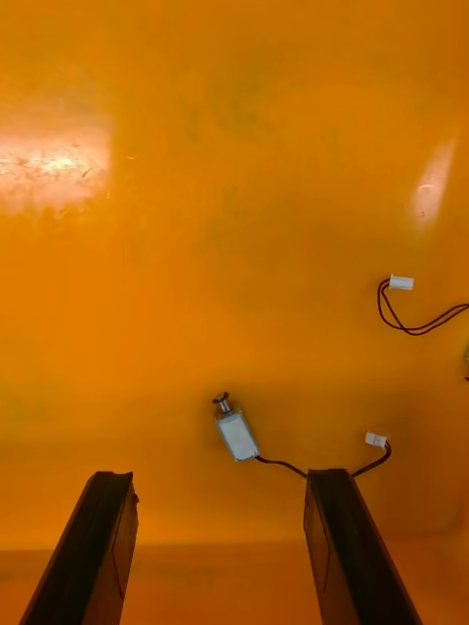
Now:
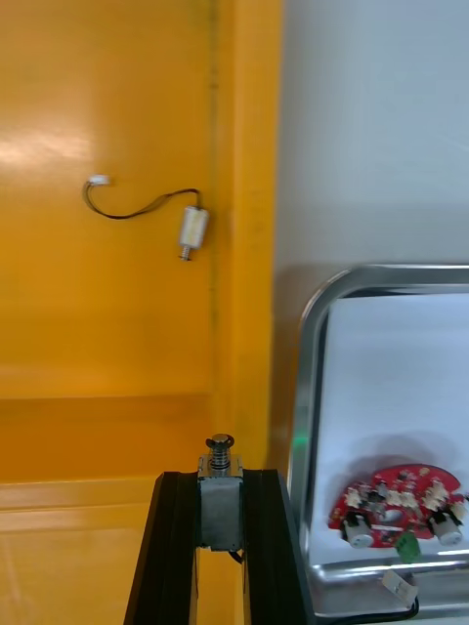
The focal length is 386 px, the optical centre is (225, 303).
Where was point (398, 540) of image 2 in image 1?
out of view
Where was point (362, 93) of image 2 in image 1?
out of view
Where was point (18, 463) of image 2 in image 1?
out of view
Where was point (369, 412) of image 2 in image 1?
out of view
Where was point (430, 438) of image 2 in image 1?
out of view
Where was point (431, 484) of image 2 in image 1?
out of view
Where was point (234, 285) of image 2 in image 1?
out of view
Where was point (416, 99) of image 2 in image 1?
out of view
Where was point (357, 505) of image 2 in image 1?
out of view
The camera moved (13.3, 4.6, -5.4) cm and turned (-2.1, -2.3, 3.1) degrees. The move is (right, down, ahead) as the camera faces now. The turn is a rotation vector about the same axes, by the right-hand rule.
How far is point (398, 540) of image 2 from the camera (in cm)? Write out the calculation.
Match in image 1: out of view, so can't triangulate
Depth ≈ 28.1 cm
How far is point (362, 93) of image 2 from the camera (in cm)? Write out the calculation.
Match in image 1: out of view, so can't triangulate
Depth ≈ 19.8 cm
